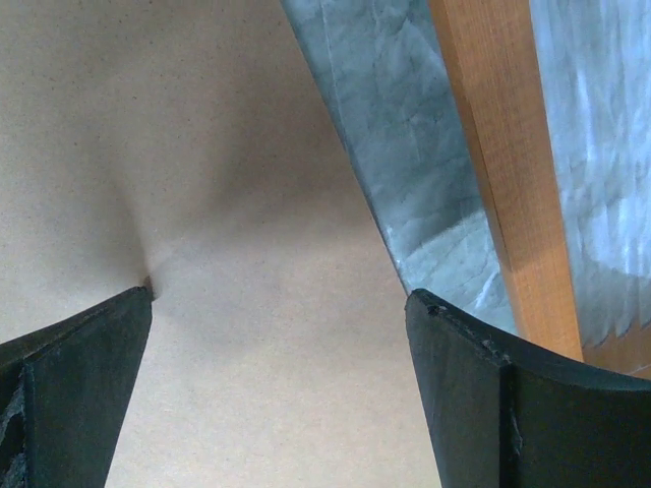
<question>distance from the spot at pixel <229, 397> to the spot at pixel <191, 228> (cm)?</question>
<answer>8.1 centimetres</answer>
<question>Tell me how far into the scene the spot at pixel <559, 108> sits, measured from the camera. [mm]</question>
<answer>146 millimetres</answer>
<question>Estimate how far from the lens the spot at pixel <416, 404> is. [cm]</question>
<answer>21.0 centimetres</answer>
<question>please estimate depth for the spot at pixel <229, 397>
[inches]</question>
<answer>7.2 inches</answer>
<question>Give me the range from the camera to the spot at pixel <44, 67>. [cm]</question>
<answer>10.8 centimetres</answer>
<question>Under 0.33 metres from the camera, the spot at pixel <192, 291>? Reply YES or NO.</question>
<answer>YES</answer>
